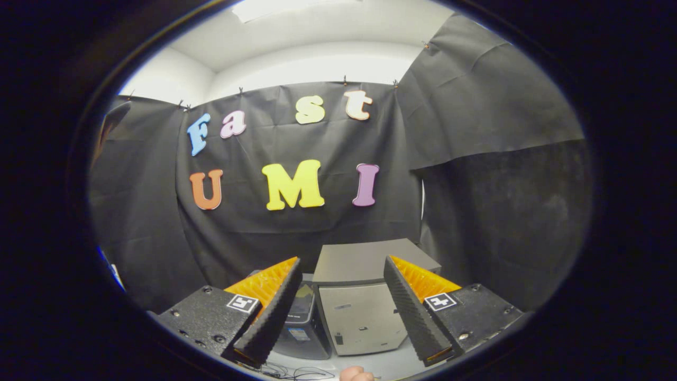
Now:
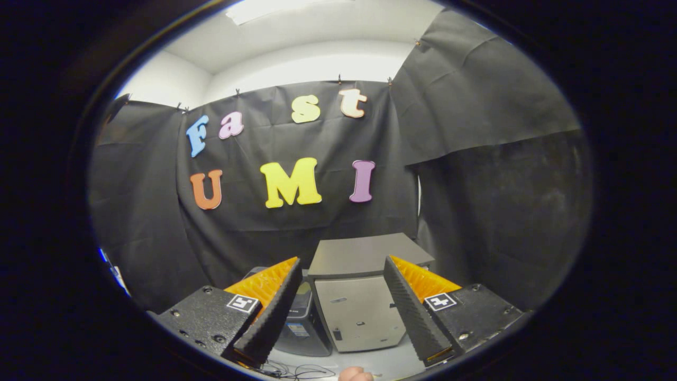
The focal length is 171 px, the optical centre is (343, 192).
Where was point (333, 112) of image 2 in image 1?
[338, 114]
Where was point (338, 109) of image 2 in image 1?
[343, 110]
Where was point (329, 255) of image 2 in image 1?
[332, 260]
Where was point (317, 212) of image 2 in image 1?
[319, 216]
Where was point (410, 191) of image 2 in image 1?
[414, 196]
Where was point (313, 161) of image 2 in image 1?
[316, 163]
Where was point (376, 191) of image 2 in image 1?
[380, 195]
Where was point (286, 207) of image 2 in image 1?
[287, 209]
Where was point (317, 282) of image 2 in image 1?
[321, 289]
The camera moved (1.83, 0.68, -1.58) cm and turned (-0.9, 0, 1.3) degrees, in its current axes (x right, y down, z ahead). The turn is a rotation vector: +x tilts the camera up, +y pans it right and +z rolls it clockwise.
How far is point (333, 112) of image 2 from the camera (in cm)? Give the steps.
Match in image 1: (338, 114)
Lens distortion: too large to triangulate
Estimated depth ≈ 97.5 cm
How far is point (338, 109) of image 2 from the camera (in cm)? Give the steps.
Match in image 1: (343, 110)
Lens distortion: too large to triangulate
Estimated depth ≈ 97.5 cm
